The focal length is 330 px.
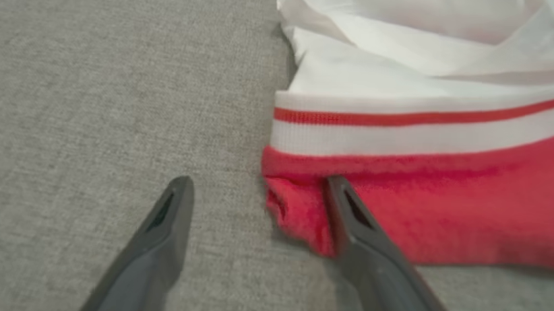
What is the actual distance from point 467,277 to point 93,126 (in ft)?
0.405

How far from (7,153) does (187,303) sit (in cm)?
6.9

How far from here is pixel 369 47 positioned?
0.458 feet

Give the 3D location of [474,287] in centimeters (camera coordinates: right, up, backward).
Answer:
(5.7, -3.8, -9.9)

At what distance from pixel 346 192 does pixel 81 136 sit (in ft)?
0.271

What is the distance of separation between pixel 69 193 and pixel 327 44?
0.105 m

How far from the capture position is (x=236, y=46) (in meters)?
0.144

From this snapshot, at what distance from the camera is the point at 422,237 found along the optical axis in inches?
3.82

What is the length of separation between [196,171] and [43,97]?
0.196 feet

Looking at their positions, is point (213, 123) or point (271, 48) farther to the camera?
point (271, 48)

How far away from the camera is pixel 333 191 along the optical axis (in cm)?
9.4

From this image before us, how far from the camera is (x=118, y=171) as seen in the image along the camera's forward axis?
96mm

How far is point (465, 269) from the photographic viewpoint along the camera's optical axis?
101mm

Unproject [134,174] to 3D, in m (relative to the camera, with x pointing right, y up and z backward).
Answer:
(-0.042, -0.006, -0.097)

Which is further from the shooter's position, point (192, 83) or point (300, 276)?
point (192, 83)

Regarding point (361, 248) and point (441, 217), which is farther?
point (441, 217)

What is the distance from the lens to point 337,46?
131 mm

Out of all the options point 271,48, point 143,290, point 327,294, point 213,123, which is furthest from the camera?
point 271,48

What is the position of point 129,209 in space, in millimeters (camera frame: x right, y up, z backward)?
(-41, -15, -91)

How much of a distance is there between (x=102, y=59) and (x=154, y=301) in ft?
0.312

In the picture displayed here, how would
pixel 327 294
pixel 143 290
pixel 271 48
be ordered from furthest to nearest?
1. pixel 271 48
2. pixel 327 294
3. pixel 143 290

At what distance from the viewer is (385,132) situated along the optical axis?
0.103 m

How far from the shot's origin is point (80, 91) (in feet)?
0.366
